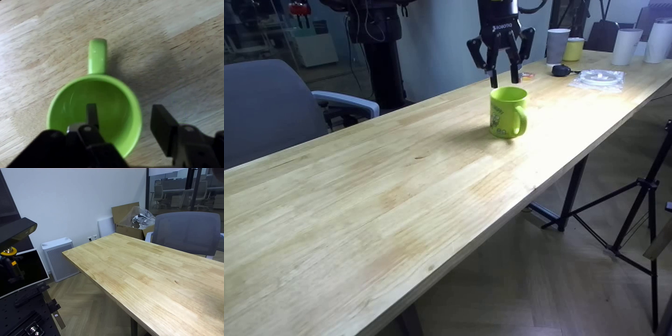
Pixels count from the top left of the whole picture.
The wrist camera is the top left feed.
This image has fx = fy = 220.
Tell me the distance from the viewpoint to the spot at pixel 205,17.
28.8 centimeters

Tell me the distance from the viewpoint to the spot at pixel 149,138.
30.2 centimeters

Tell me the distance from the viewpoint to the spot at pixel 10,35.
28.0 centimeters

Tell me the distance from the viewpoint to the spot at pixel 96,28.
28.4 centimeters

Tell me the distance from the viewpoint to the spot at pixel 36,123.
29.4 centimeters

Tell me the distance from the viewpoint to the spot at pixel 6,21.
27.8 centimeters

